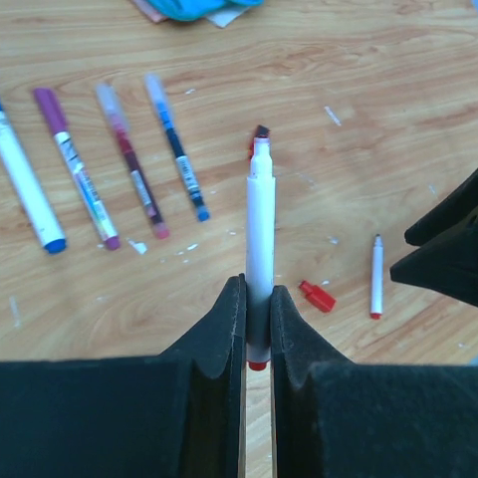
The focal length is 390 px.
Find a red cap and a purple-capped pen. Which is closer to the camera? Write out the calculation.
Red cap: at (317, 296), depth ≈ 33.7 cm
Purple-capped pen: at (44, 95), depth ≈ 30.1 cm
Compare the depths: 30.1 < 33.7
Closer to the camera: purple-capped pen
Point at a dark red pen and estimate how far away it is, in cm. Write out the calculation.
Pixel: (107, 94)
Endpoints: (102, 84), (163, 237)
Size in pixels = √((163 - 102)² + (237 - 84)²) = 165 px
Physical size ≈ 14.1 cm
Distance = focal length × physical size / size in pixels = 390 × 14.1 / 165 = 33.3 cm
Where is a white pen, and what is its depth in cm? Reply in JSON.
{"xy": [261, 181], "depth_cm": 11.8}
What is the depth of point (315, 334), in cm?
9.5
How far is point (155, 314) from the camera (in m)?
0.293
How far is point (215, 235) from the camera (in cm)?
33.0
